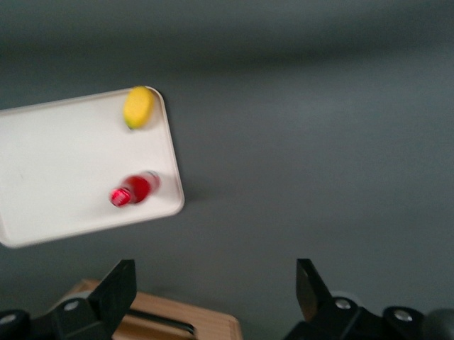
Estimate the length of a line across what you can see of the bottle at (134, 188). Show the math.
Real size ≈ 4.6 cm
Edges: (127, 178), (142, 200)
Size in the image = √((142 - 127)² + (200 - 178)²) = 27 px
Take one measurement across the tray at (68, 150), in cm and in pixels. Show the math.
Real size ≈ 27.2 cm
Edges: (68, 100), (94, 230)
Size in the image = √((94 - 68)² + (230 - 100)²) = 133 px
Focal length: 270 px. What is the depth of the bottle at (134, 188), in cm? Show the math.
Depth = focal length · real size / size in the image = 270 · 4.6 / 27 = 46.0 cm
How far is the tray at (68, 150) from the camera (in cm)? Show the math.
Depth = focal length · real size / size in the image = 270 · 27.2 / 133 = 55.2 cm
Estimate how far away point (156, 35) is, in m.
0.553
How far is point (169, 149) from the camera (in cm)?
57.4
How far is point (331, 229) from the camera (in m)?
0.624
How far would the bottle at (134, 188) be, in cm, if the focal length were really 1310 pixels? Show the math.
Depth = focal length · real size / size in the image = 1310 · 4.6 / 27 = 223.2 cm
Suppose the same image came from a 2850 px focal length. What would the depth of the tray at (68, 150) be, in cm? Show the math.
Depth = focal length · real size / size in the image = 2850 · 27.2 / 133 = 582.9 cm
